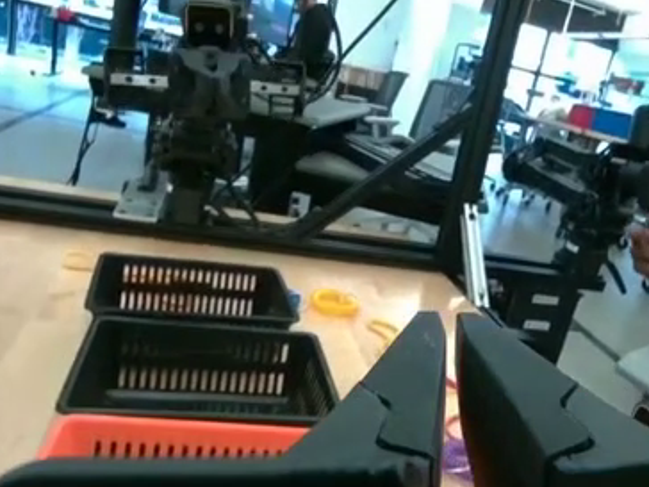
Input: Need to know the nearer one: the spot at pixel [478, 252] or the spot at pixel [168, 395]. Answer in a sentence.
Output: I'd say the spot at pixel [168, 395].
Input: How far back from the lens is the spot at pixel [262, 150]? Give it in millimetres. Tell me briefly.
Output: Close to 1068 millimeters.
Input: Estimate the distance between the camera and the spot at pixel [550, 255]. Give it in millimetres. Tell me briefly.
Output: About 926 millimeters from the camera.
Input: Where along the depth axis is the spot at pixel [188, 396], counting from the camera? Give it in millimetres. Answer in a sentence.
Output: It's 425 millimeters away.
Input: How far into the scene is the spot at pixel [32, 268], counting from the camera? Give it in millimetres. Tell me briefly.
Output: Approximately 594 millimeters.
